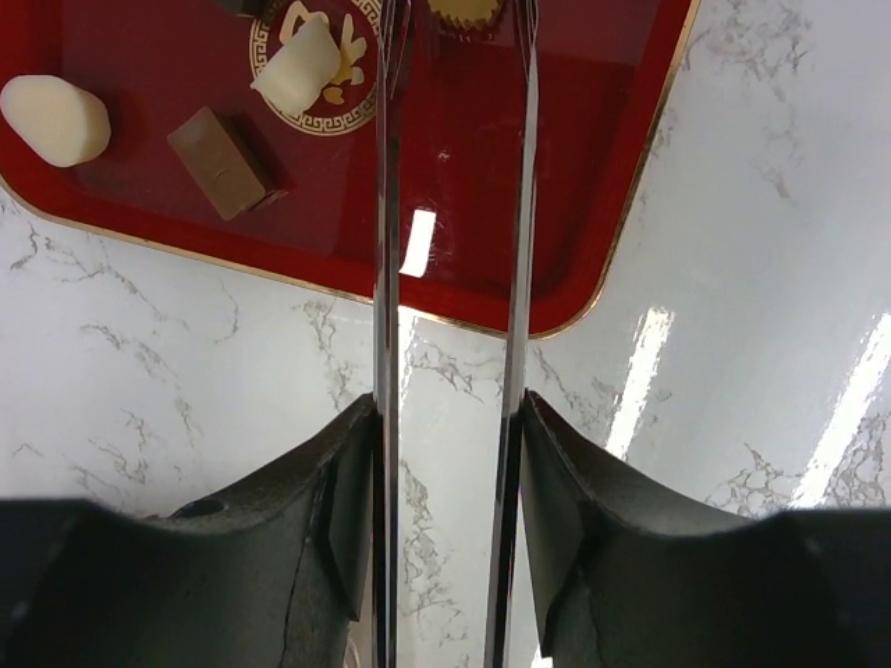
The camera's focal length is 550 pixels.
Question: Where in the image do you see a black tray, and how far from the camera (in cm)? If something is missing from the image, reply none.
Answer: none

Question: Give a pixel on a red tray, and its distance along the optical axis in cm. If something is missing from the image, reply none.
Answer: (x=585, y=183), 20.4 cm

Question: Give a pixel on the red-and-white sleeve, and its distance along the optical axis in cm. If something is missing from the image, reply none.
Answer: none

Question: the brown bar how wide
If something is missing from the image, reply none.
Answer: Maybe 2.3 cm.

